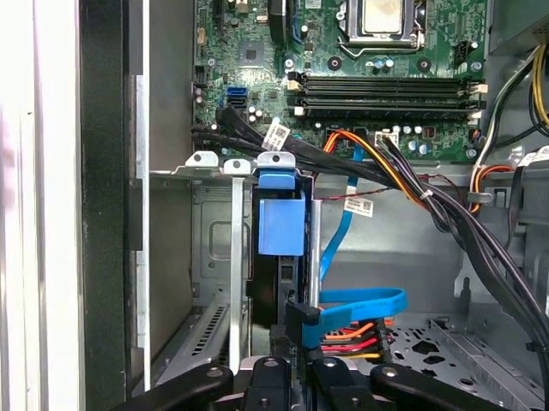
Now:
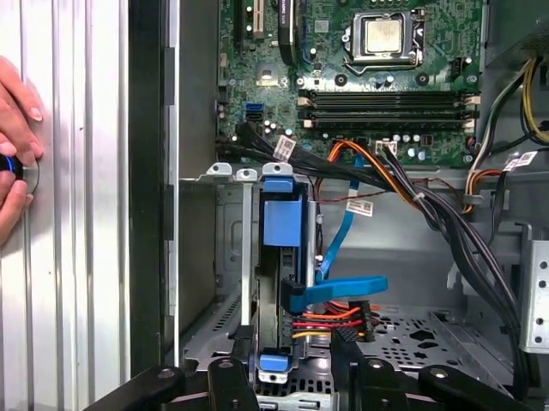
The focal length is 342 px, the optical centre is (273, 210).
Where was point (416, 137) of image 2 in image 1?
[417, 128]
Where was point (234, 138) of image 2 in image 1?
[214, 126]
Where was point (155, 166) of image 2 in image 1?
[118, 154]
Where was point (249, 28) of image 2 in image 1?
[231, 1]
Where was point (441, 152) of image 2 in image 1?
[443, 146]
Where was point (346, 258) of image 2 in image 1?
[340, 262]
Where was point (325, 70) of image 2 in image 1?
[317, 52]
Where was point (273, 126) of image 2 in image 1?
[258, 113]
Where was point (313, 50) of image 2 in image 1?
[304, 28]
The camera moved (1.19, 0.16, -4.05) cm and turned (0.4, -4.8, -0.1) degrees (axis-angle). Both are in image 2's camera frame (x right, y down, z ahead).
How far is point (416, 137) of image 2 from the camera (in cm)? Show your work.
Same point in image 1: (417, 128)
Lens distortion: small
Without the rotation = (417, 128) rotated by (-0.4, 4.8, 0.1) degrees = (452, 128)
Parallax in x = 452 - 416 = 36 px
Pixels from centre = 452 - 273 = 179 px
Depth = (focal length * move right - pixels from centre * move ahead) / parallax = (342 * 1.19 - 179 * (-4.05)) / 36 = (406.98 - (-724.95)) / 36 = 1131.93 / 36 = 31.4 cm
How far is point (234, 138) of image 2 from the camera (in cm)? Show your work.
Same point in image 1: (214, 126)
Lens distortion: small
Without the rotation = (214, 126) rotated by (-0.4, 4.8, 0.1) degrees = (243, 129)
Parallax in x = 243 - 234 = 9 px, too small to triangulate
Depth by eye: about 33.1 cm
